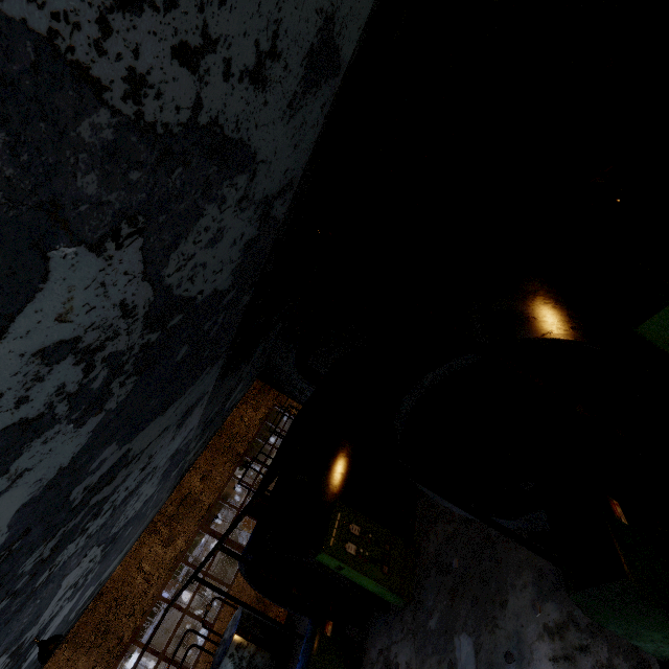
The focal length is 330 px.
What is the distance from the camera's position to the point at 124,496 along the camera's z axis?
7.52 metres

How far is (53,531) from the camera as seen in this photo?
4.86m

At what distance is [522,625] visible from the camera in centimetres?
528

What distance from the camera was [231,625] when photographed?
1235cm

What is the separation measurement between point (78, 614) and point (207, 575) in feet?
14.3

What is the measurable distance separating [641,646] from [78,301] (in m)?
6.52

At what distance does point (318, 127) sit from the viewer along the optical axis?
17.8ft

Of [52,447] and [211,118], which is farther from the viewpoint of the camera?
[52,447]

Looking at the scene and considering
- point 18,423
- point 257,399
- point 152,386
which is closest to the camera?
point 18,423

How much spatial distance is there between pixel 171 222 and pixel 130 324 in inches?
47.3

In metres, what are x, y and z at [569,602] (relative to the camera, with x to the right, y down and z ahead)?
(3.41, 3.90, 4.86)

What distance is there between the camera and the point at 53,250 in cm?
216

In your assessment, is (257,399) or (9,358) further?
(257,399)

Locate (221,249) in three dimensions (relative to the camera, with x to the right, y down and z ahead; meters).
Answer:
(-1.57, -1.18, 4.62)

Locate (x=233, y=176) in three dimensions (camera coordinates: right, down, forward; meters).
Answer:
(-1.14, -1.79, 3.78)

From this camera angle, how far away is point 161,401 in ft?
19.9

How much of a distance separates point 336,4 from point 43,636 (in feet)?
44.5

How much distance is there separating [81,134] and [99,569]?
12.3m

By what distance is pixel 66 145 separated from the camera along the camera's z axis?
185 cm

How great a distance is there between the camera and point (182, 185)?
3.02m

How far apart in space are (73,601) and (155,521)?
5401 millimetres

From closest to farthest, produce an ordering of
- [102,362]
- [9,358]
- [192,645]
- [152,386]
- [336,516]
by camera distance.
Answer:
[9,358] → [102,362] → [152,386] → [336,516] → [192,645]

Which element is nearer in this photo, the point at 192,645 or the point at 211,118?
the point at 211,118
